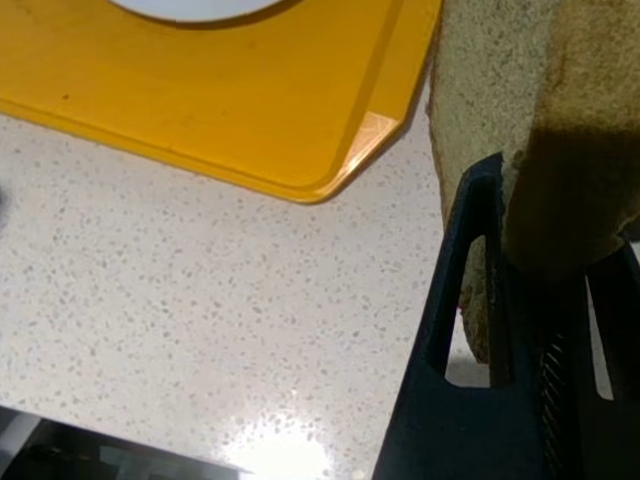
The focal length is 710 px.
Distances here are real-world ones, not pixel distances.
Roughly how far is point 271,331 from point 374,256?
80 mm

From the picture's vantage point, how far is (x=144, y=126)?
0.49 m

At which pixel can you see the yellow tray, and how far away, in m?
[118, 93], 0.502 m

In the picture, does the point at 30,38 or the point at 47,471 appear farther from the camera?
the point at 47,471

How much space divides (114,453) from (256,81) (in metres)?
0.71

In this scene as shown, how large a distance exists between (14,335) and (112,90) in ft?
0.55

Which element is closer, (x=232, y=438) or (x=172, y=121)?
(x=232, y=438)

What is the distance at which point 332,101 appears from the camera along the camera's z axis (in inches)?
19.35

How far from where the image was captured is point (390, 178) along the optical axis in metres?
0.48

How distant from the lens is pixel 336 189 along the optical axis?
46.8 cm

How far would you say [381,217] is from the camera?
0.47 meters

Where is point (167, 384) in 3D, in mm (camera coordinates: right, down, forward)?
(-88, 87, 457)

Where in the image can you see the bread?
(571,7)

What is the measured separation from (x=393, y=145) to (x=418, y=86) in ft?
0.14

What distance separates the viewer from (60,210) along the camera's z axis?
19.24 inches

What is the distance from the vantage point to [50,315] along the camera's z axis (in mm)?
473

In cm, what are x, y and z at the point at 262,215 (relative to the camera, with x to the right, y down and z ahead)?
(-3.5, -1.6, 47.8)

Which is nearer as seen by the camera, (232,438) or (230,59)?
(232,438)

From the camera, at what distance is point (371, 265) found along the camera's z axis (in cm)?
46.4
